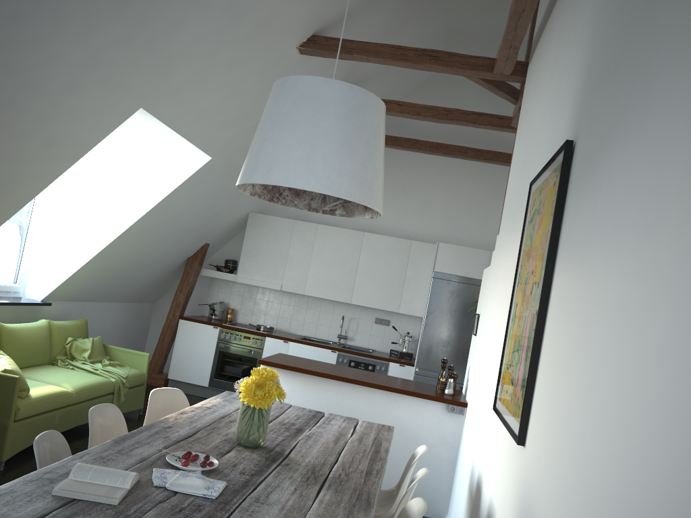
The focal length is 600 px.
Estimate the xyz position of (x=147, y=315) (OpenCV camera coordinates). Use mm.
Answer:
(-2662, 767, 8044)

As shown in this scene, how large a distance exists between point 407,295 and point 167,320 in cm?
302

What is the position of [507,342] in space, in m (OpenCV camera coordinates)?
(0.80, 0.41, 2.97)

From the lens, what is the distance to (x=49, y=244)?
5.79 meters

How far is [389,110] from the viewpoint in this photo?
6.18 meters

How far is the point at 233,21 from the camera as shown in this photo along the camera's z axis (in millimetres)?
4114

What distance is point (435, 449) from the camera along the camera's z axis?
182 inches

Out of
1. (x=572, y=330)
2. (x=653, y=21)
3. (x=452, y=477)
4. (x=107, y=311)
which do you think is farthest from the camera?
(x=107, y=311)

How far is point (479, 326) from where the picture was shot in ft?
15.6

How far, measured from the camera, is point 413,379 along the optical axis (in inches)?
272

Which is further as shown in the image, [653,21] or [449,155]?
[449,155]

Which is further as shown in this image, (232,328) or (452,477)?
(232,328)

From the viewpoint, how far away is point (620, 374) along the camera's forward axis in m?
1.35

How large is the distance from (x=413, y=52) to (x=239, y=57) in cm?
140

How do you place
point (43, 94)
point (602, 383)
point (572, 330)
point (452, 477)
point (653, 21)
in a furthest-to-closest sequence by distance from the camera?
point (452, 477) → point (43, 94) → point (572, 330) → point (653, 21) → point (602, 383)

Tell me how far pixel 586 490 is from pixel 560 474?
26 cm

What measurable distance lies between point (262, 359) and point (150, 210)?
6.34 feet

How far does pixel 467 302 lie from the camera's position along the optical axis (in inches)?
271

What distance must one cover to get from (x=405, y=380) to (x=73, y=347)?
10.2 feet

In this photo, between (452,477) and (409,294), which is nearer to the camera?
(452,477)

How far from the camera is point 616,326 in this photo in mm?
1440

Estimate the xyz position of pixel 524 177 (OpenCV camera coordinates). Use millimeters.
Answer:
(1093, -500, 3649)

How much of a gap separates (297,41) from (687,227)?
14.0ft
